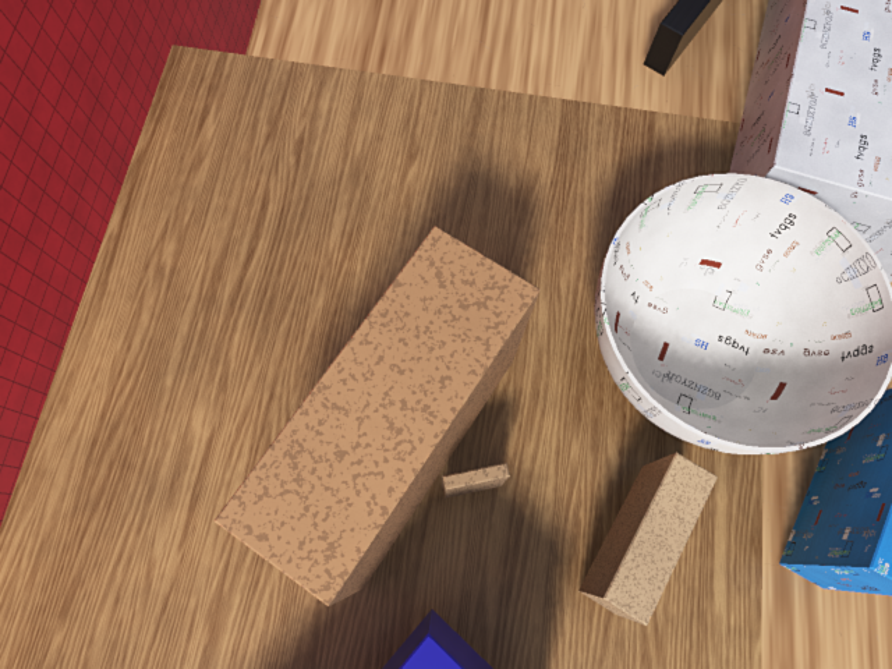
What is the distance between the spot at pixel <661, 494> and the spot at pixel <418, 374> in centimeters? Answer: 14cm
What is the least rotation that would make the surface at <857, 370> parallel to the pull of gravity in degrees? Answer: 12 degrees
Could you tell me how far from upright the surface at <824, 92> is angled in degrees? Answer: 90 degrees
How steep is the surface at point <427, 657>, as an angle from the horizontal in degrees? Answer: 0 degrees
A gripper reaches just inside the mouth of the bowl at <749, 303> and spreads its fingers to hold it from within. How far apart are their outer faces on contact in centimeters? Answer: 15cm
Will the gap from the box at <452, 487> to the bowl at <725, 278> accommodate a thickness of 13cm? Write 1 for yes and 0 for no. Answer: 0
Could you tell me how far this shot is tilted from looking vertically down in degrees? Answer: 18 degrees
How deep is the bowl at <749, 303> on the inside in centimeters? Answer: 8cm
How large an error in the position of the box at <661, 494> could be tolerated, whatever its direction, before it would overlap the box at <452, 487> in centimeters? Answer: 7cm
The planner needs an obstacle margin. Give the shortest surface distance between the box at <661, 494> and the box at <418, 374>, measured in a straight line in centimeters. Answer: 10cm
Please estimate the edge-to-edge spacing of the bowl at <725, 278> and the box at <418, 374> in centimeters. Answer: 4cm
